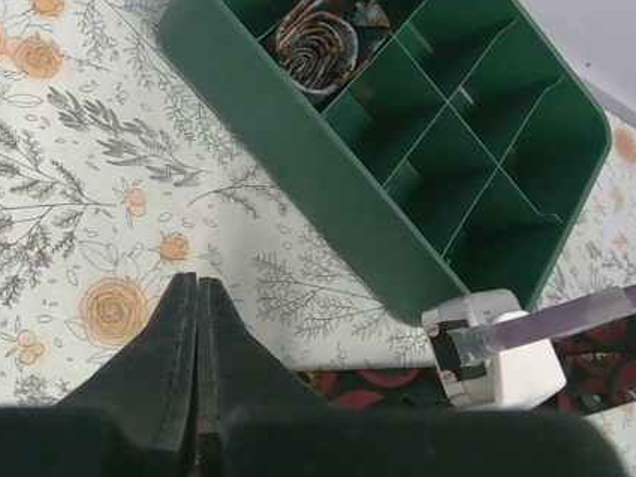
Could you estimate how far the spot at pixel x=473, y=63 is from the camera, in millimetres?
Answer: 495 millimetres
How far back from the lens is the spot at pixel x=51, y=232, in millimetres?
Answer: 345 millimetres
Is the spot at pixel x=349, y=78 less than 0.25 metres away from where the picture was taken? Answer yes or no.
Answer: No
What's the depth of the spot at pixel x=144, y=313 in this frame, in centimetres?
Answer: 36.9 centimetres
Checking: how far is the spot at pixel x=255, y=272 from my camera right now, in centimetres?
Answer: 42.0 centimetres
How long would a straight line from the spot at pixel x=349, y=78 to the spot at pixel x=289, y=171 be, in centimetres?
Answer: 7.0 centimetres
